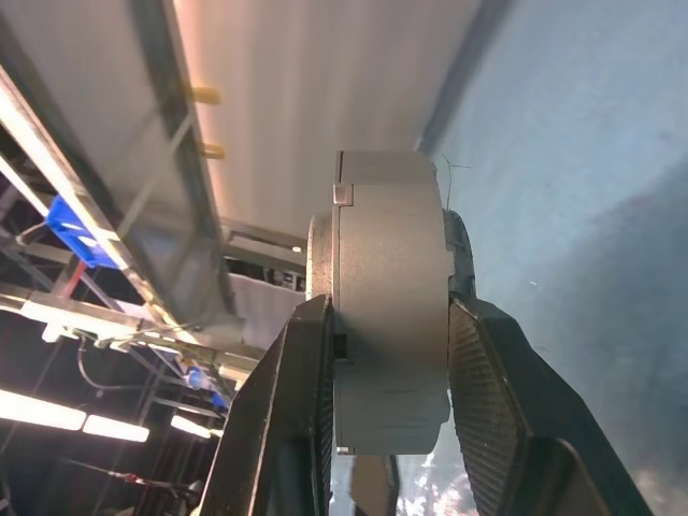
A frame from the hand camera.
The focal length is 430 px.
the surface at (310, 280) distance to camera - 10 cm
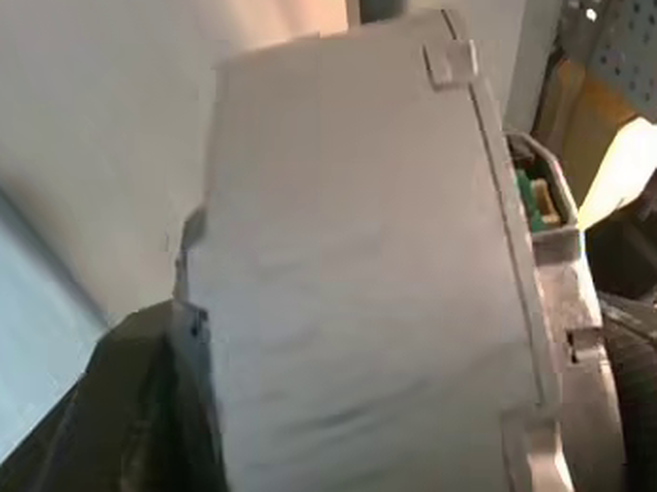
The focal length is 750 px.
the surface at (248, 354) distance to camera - 7 cm
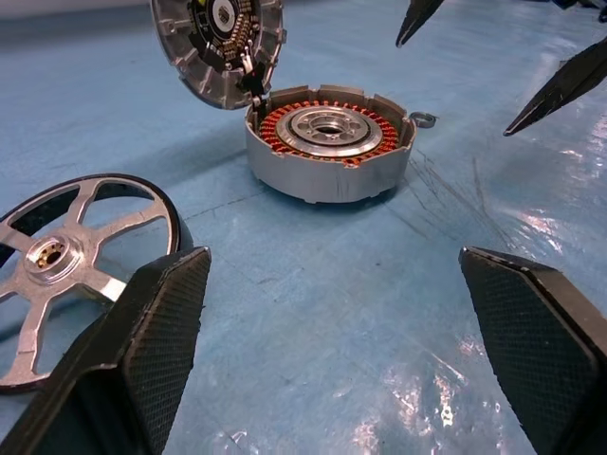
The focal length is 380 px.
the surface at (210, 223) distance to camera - 19 cm
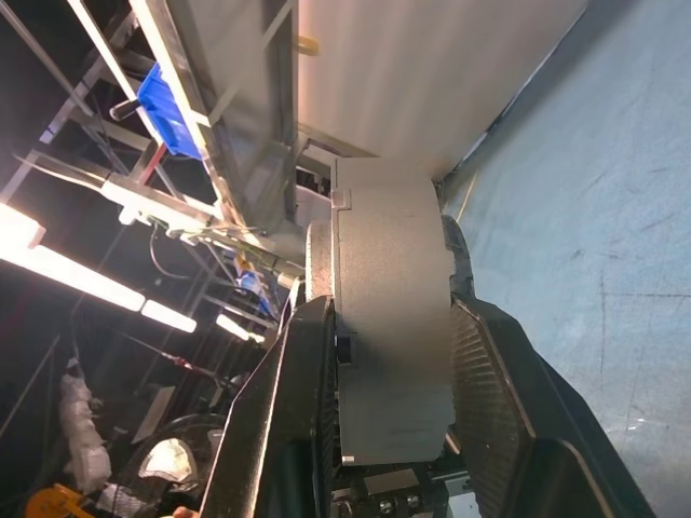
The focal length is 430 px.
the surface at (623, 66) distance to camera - 37 cm
